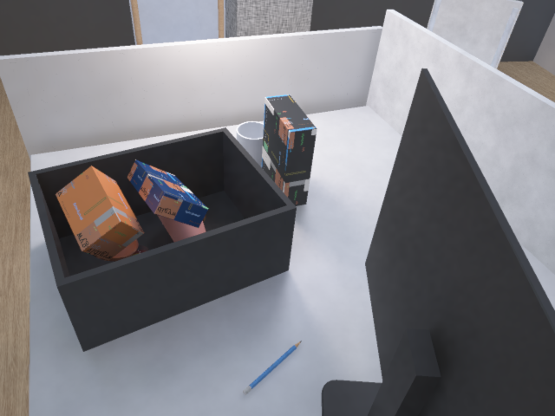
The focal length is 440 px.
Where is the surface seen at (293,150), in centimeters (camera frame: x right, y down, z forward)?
(3.4, -12.3, 94.3)

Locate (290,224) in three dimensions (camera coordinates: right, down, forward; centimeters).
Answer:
(2.5, 2.9, 81.3)

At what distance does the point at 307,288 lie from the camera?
0.872 meters

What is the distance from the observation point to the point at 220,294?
835 millimetres

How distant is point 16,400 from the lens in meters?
1.398

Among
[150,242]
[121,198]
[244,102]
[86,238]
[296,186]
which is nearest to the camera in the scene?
[86,238]

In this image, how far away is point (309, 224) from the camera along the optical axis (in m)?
1.011

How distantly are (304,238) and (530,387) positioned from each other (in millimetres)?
689

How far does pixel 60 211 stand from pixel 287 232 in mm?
459

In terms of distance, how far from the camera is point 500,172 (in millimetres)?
1022

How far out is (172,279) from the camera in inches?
29.17

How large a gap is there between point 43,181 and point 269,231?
0.435m

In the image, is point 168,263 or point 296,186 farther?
point 296,186

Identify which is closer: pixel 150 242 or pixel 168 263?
pixel 168 263

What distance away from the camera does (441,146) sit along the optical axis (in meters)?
0.490

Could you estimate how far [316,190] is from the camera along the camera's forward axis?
1.110 m

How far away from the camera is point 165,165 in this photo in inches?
37.29

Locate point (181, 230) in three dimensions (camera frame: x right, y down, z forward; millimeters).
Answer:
(-189, 44, 874)

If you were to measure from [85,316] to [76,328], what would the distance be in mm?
25

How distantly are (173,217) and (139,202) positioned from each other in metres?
0.275

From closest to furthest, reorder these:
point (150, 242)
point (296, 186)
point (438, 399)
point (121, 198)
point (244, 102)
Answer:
point (438, 399) → point (121, 198) → point (150, 242) → point (296, 186) → point (244, 102)

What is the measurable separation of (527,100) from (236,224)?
2.176 ft

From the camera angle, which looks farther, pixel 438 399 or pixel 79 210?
pixel 79 210
